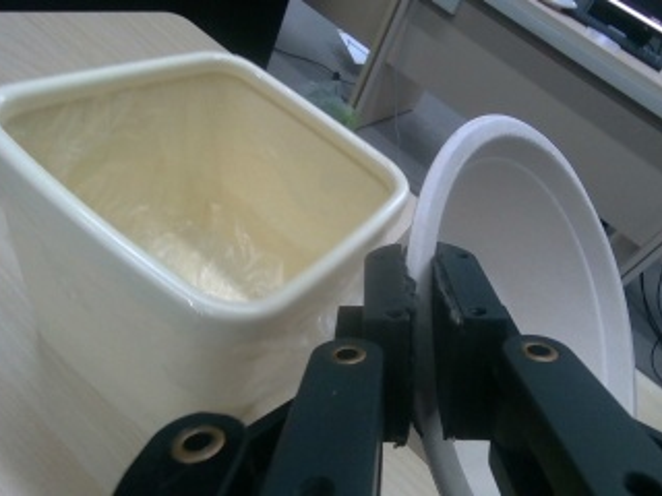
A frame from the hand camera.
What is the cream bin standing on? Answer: The cream bin is standing on a light wood-coloured table.
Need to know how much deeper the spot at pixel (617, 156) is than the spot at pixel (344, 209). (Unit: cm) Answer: 97.3 cm
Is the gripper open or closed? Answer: The gripper is closed on the rim of a white bowl.
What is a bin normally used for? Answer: Holding rubbish
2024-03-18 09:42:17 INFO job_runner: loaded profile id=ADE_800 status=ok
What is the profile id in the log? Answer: The profile id is ADE_800.
